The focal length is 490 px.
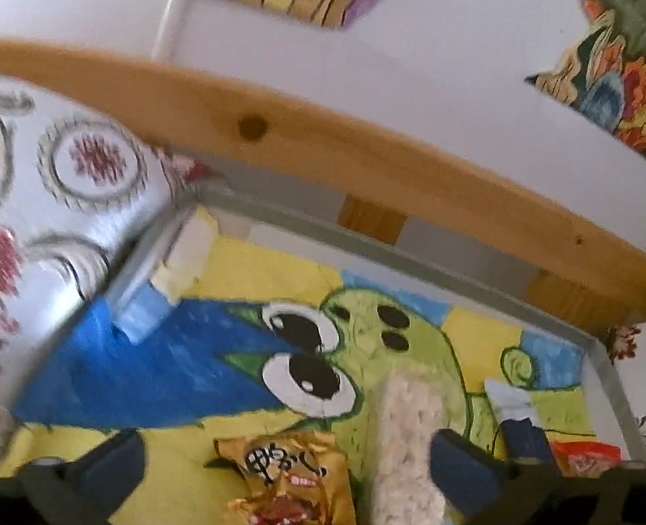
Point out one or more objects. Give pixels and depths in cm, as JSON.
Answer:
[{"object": "pale rice cracker bar", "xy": [405, 451], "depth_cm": 21.1}, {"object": "wooden rail", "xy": [256, 121], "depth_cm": 33.3}, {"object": "gold snack packet", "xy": [287, 501], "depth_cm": 18.1}]

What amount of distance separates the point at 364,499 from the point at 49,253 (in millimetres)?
184

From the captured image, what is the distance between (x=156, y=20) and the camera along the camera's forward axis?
352mm

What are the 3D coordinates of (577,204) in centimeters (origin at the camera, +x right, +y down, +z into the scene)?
(25.7, -6.4, 44.3)

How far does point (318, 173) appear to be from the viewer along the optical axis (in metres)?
0.352

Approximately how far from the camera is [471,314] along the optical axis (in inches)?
14.31

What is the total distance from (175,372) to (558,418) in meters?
0.270

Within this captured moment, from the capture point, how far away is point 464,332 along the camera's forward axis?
13.79 inches

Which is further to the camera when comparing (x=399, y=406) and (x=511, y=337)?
(x=511, y=337)

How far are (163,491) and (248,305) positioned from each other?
13.6cm

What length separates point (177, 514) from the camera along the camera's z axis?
0.580 feet

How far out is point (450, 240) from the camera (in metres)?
0.380

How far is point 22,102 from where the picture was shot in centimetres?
22.6

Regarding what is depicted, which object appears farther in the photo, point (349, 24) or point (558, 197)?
point (558, 197)

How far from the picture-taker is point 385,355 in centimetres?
30.5

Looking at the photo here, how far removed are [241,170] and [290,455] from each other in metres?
0.212

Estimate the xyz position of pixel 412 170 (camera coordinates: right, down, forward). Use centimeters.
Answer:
(6.7, -6.9, 35.5)

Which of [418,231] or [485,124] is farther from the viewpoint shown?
[485,124]
